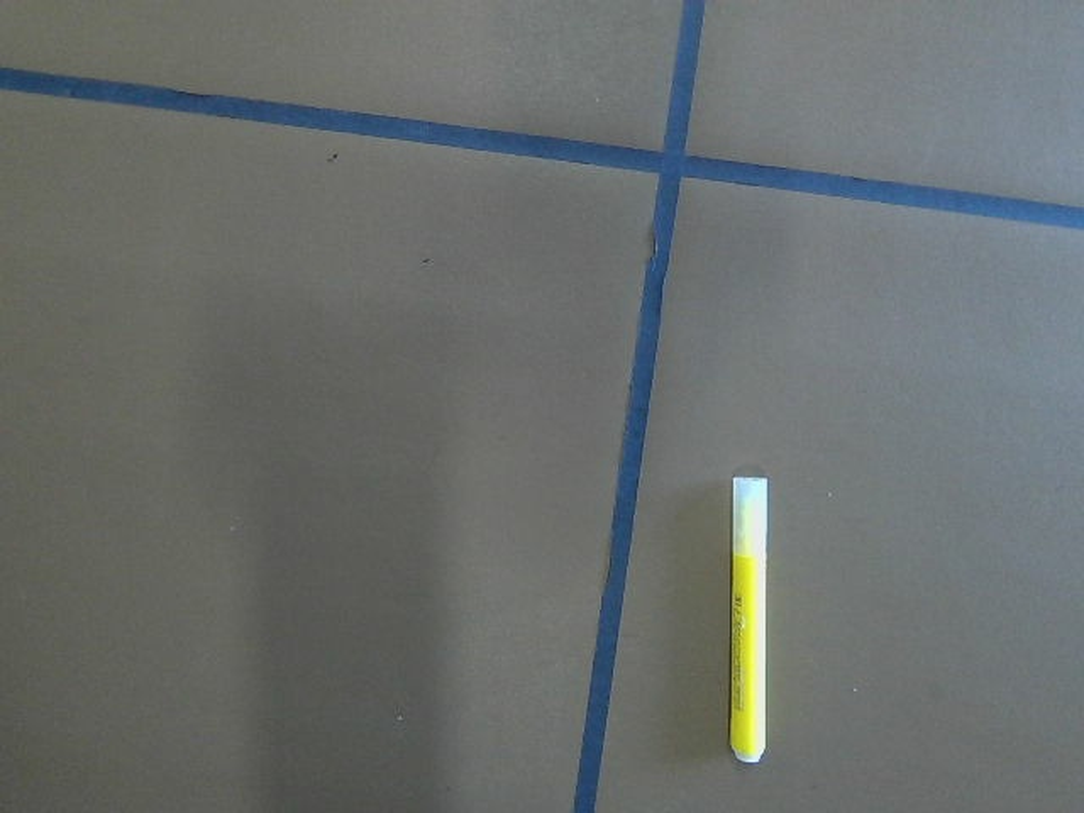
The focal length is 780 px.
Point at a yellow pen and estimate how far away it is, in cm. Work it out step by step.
Location: (751, 490)
Edge pixels: (747, 761), (749, 478)
Apparent size = sqrt((749 - 747)^2 + (761 - 478)^2) = 283 px
True size: about 13.3 cm
Distance = focal length * true size / apparent size = 780 * 13.3 / 283 = 36.7 cm
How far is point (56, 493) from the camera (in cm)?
37.5
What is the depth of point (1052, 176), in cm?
37.1
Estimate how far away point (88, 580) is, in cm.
37.5
